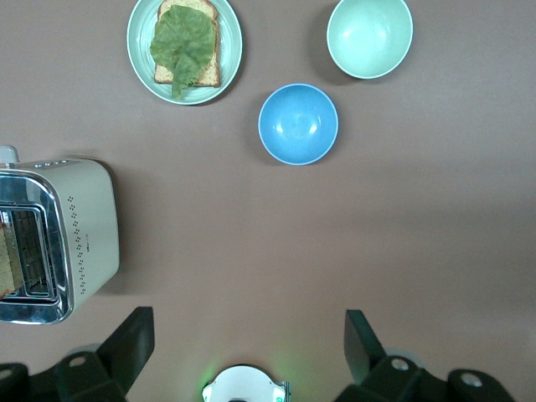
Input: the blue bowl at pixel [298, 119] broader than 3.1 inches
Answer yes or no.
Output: yes
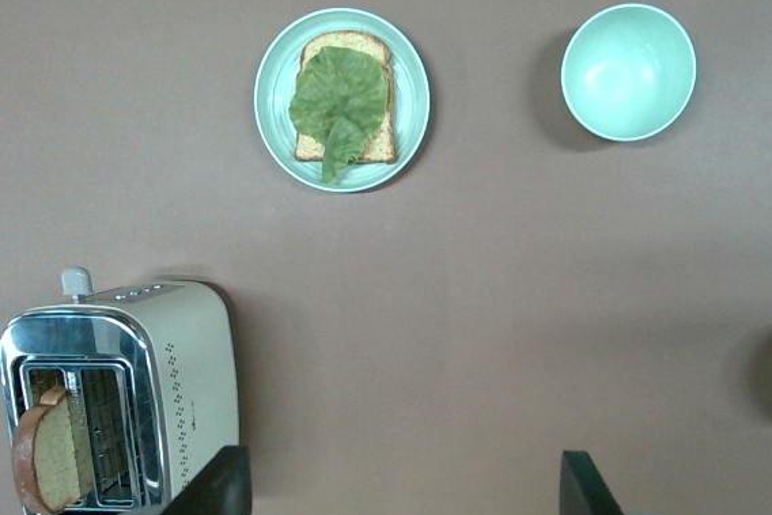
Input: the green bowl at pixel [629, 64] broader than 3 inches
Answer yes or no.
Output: yes
